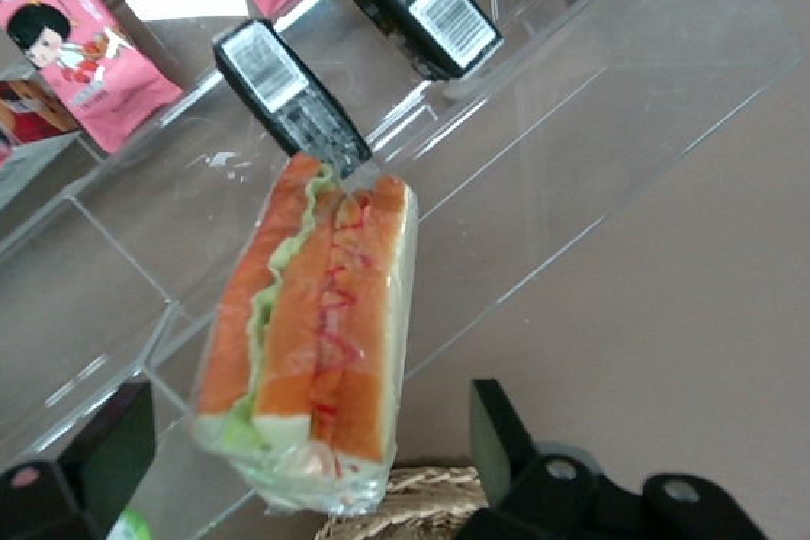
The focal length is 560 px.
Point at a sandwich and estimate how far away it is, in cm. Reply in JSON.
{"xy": [315, 325], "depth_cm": 14.5}
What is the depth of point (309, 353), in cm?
13.6
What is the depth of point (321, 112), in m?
0.223
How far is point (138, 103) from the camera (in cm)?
30.2
